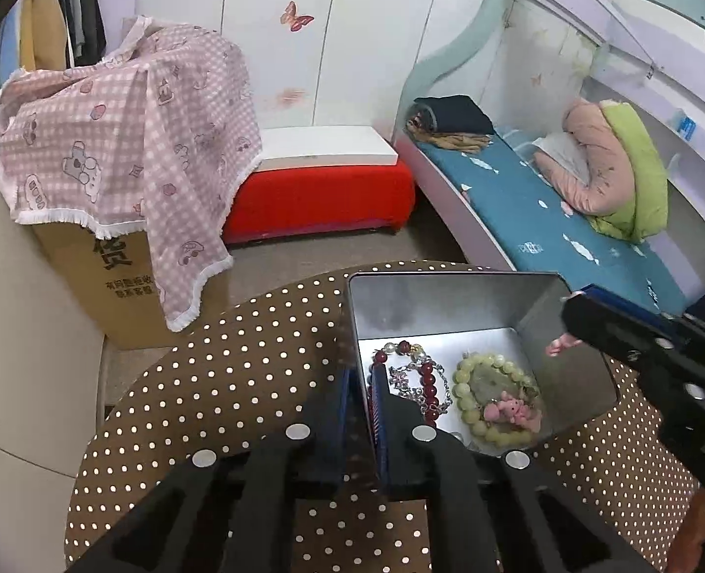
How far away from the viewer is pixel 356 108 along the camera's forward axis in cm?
118.7

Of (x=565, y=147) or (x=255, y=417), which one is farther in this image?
(x=565, y=147)

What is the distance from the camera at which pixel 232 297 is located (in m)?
1.060

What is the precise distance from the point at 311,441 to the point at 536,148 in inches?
61.98

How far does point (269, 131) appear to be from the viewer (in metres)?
1.114

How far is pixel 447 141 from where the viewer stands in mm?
1085

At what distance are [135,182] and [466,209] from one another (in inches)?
35.70

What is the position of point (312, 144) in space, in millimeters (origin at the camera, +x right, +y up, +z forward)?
(-154, 538, 1060)

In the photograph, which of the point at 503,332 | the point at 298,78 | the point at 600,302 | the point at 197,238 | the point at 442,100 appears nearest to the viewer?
the point at 600,302

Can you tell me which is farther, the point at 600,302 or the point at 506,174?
the point at 506,174

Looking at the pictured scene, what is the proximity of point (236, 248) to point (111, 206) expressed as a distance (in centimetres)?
78.7

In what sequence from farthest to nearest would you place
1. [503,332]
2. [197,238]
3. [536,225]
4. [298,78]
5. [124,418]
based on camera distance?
[298,78] → [536,225] → [197,238] → [503,332] → [124,418]

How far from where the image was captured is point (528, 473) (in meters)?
0.054

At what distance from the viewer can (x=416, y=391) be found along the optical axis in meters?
0.172

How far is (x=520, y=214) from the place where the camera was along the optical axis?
0.890 metres

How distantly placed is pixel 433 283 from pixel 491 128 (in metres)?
1.273

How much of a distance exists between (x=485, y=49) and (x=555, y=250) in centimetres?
102.9

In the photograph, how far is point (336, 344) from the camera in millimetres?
196

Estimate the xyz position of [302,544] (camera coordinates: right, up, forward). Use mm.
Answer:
(-28, -133, 114)

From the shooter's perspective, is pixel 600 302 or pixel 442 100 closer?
pixel 600 302

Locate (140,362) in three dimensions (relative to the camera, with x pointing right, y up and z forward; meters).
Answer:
(-0.732, -0.250, 0.838)

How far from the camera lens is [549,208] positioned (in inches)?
38.22

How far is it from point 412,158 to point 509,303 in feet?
3.833
